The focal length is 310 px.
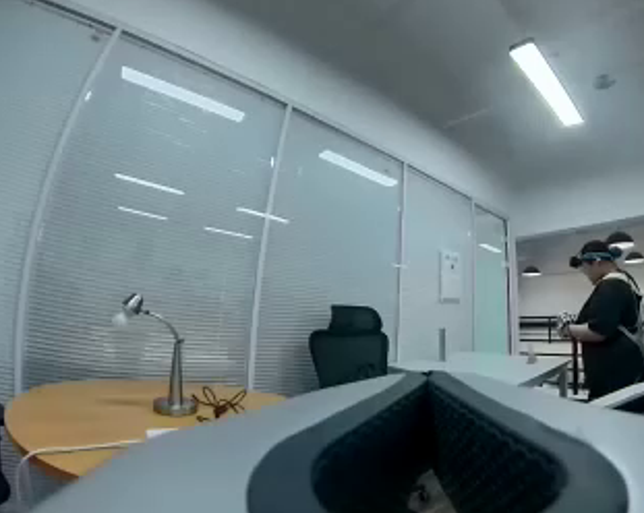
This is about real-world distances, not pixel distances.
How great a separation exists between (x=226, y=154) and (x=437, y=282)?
1933mm

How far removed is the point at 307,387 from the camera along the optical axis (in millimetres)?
1851

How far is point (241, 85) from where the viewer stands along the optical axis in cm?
180.9

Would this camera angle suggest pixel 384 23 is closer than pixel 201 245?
No

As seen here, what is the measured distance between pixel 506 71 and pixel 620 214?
7.087 ft

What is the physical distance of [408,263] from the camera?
7.933 ft

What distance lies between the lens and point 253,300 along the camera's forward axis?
176.0cm

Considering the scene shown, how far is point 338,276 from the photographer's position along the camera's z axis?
2.064 meters

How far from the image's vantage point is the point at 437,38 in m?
2.319

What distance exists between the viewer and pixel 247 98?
183.1 centimetres

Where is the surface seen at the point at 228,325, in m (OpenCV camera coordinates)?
(-0.487, 0.358, 1.679)

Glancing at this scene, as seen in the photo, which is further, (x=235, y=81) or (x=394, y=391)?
(x=235, y=81)

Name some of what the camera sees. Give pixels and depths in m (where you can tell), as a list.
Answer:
- lamp (174,387): 1.054 m
- person (611,321)

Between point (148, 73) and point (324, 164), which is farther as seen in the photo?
point (324, 164)

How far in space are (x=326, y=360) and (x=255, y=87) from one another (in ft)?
5.419

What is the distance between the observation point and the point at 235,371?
166.5 centimetres

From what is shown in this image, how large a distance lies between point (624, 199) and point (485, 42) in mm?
2479

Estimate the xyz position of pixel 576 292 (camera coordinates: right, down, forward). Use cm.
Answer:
(456.6, 80.4, 446.6)
